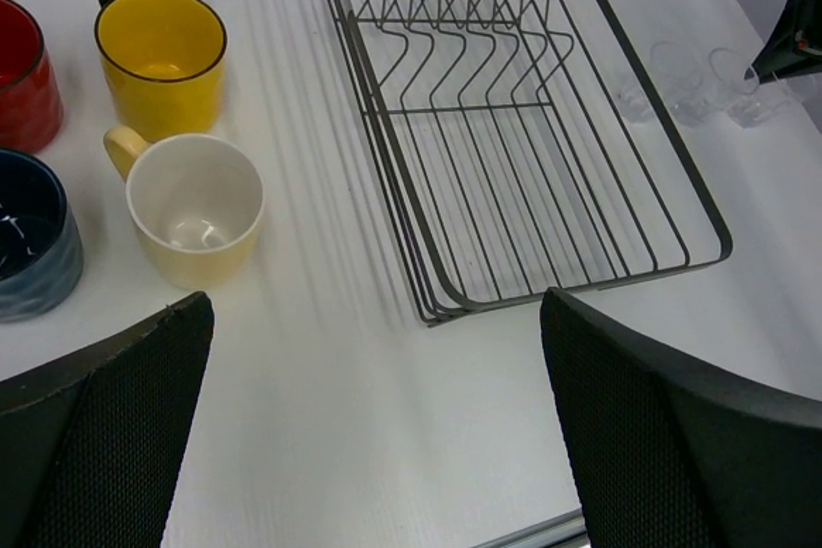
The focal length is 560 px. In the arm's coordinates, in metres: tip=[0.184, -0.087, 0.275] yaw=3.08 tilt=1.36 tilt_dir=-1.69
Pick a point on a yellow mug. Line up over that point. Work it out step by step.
Yellow mug: at (195, 195)
Spot straight below the gripper: (268, 431)
Error right in the picture ~ -0.070 m
Error up in the picture ~ 0.154 m
Picture right, in the arm's axes = (cos(yaw), sin(yaw)) = (cos(3.08), sin(3.08)) = (-0.998, 0.062)
Picture up, in the arm's axes = (-sin(yaw), cos(yaw)) = (-0.062, -0.998)
Move = error right * picture right + error up * picture up = -0.070 * (-0.998, 0.062) + 0.154 * (-0.062, -0.998) = (0.060, -0.158) m
New position = tip + move = (0.184, -0.087) + (0.060, -0.158) = (0.244, -0.245) m
Length of the move = sqrt(0.060**2 + (-0.158)**2) = 0.169 m
Lined up to begin with (within 0.02 m)? 0.169 >= 0.02, so no
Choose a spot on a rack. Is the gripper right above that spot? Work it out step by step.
Rack: at (485, 127)
Spot straight below the gripper: (268, 431)
Error right in the picture ~ 0.184 m
Error up in the picture ~ 0.287 m
Picture right, in the arm's axes = (cos(yaw), sin(yaw)) = (cos(3.08), sin(3.08)) = (-0.998, 0.062)
Picture up, in the arm's axes = (-sin(yaw), cos(yaw)) = (-0.062, -0.998)
Move = error right * picture right + error up * picture up = 0.184 * (-0.998, 0.062) + 0.287 * (-0.062, -0.998) = (-0.201, -0.275) m
New position = tip + move = (0.184, -0.087) + (-0.201, -0.275) = (-0.017, -0.362) m
Length of the move = sqrt((-0.201)**2 + (-0.275)**2) = 0.341 m
Lined up (within 0.02 m)? 0.341 >= 0.02, so no
